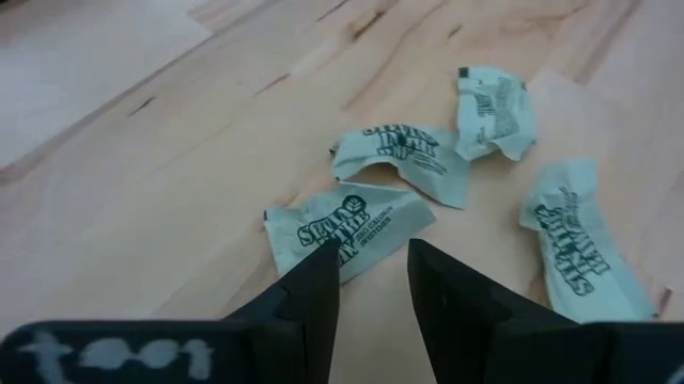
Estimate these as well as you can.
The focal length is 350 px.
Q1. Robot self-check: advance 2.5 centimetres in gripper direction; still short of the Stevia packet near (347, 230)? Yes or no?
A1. no

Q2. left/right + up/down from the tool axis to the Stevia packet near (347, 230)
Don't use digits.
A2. one centimetre left / zero centimetres up

